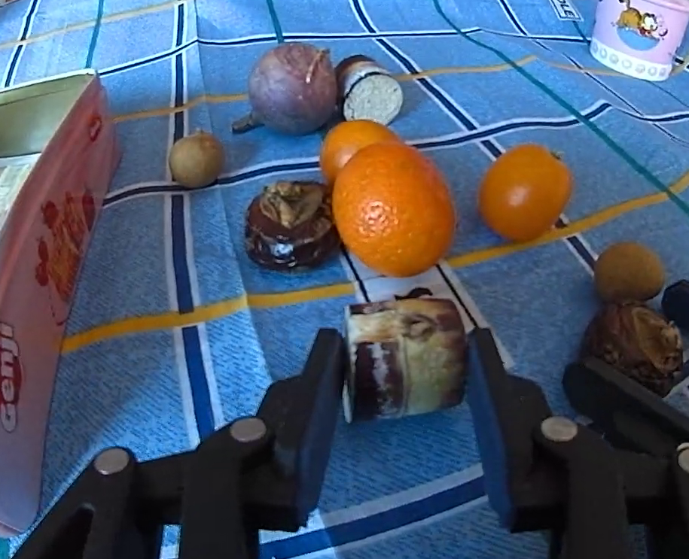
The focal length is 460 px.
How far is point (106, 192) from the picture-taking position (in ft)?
0.652

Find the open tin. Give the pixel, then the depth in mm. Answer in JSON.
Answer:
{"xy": [33, 269], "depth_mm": 128}

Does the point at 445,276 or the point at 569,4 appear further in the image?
the point at 569,4

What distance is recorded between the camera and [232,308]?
0.496ft

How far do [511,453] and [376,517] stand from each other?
49 mm

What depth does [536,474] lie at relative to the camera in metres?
0.071

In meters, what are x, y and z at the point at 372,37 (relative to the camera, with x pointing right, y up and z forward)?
(0.018, 0.188, 0.323)

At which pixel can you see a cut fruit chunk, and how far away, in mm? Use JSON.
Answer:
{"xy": [406, 360], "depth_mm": 109}

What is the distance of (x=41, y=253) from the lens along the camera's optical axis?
0.437 feet

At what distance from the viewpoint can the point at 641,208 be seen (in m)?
0.188

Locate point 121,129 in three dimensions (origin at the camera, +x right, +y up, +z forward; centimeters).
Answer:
(-13.2, 8.2, 23.6)

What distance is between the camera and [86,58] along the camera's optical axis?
29.2 cm

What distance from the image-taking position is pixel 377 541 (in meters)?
0.102

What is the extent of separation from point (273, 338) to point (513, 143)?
0.163m

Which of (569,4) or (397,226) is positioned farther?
(569,4)

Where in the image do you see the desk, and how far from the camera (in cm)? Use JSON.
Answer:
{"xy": [681, 134], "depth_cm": 25.2}

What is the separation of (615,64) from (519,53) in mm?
118

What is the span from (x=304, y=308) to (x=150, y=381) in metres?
0.056

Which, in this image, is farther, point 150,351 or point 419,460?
point 150,351

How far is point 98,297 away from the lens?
155 millimetres
